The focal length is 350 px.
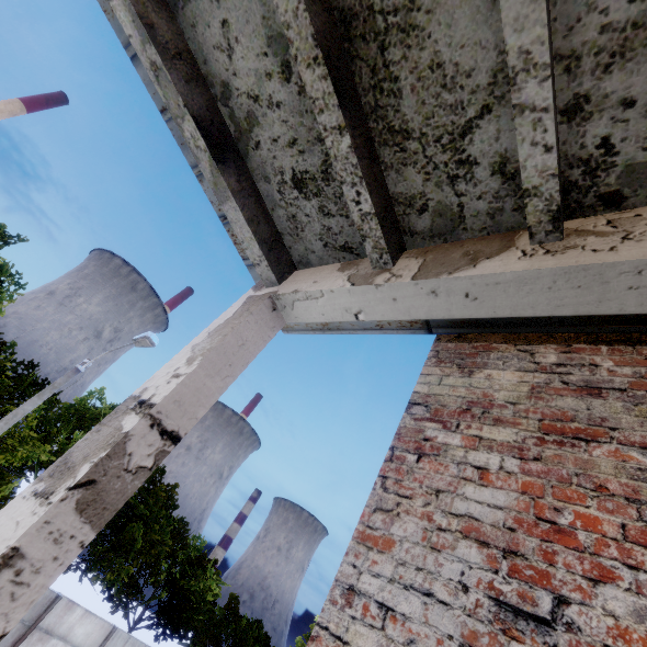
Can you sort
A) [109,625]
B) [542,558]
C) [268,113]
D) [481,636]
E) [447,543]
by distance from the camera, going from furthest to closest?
[109,625]
[268,113]
[447,543]
[542,558]
[481,636]

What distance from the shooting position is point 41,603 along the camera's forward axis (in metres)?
12.4

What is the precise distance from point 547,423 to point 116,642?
64.6 ft

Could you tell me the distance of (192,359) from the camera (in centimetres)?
250

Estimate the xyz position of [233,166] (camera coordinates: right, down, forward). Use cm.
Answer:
(-68, -119, 264)

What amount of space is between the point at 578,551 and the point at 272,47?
10.0ft

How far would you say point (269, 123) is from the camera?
2462 mm

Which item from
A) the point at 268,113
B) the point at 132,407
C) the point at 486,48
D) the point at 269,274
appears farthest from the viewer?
the point at 269,274

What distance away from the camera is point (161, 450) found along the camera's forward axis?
2.19 meters

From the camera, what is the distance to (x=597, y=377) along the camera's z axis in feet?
6.50

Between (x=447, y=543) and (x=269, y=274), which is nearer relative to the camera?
(x=447, y=543)

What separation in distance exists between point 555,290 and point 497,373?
72cm

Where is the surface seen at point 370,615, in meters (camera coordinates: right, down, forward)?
(0.20, 1.25, 1.53)

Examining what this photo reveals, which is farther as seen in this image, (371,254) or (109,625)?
(109,625)

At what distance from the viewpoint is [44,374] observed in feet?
215

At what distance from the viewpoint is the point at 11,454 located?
14958mm

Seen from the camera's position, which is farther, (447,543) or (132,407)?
(132,407)

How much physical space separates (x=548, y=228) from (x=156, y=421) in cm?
251

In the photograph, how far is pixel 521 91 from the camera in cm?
156

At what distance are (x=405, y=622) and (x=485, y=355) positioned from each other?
64.3 inches

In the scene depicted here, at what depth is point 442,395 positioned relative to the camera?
233 centimetres

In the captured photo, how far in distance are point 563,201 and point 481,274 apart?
69 cm

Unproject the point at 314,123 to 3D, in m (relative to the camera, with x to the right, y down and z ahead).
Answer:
(-0.06, -1.35, 2.33)
